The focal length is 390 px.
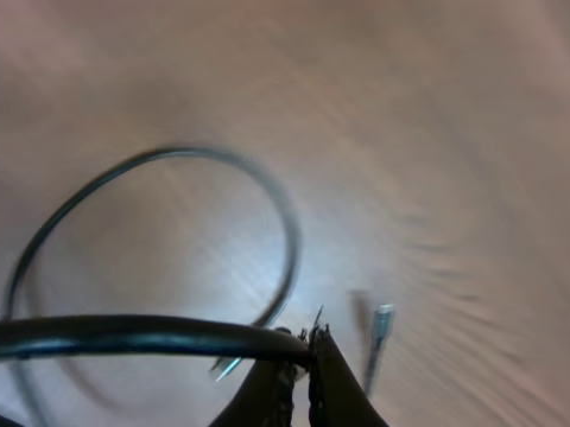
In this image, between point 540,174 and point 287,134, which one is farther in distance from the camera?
point 540,174

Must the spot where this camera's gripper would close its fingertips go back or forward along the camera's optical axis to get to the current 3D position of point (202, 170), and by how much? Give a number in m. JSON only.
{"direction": "forward", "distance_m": 0.170}

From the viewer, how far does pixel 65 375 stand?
0.788 feet

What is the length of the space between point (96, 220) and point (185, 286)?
69mm

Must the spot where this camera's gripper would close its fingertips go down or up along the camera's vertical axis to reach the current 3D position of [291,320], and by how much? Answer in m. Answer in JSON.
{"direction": "down", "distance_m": 0.044}

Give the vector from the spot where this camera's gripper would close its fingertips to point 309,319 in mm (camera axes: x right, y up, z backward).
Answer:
(13, -45, -189)

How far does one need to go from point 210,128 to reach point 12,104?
0.375 ft

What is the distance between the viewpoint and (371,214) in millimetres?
300

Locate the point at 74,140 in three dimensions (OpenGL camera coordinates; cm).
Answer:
(-12.9, 4.5, -24.4)

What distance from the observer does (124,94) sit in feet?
0.827

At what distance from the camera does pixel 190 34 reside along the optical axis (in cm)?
26.4

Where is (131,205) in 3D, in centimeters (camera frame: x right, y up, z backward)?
(-9.8, 0.5, -25.2)

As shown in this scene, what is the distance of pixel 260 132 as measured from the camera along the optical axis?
277 millimetres

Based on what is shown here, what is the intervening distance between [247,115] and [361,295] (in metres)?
0.160

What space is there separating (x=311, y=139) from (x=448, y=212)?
0.445 feet

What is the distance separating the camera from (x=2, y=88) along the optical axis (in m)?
0.234

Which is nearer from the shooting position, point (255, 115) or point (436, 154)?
point (255, 115)

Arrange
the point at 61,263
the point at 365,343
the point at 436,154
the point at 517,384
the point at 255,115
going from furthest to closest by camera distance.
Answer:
the point at 517,384, the point at 436,154, the point at 365,343, the point at 255,115, the point at 61,263

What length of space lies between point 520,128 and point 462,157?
0.075m

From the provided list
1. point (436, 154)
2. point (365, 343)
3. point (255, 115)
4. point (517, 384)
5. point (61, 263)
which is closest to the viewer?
point (61, 263)

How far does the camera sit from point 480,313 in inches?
12.92

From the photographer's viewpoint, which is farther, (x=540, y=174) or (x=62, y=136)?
(x=540, y=174)

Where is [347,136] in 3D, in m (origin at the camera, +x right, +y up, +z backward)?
(0.048, 0.059, -0.296)

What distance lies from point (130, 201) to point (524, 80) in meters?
0.358

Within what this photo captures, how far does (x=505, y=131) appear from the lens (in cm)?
34.0

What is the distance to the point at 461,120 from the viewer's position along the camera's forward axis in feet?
1.071

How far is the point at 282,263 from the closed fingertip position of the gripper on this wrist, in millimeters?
184
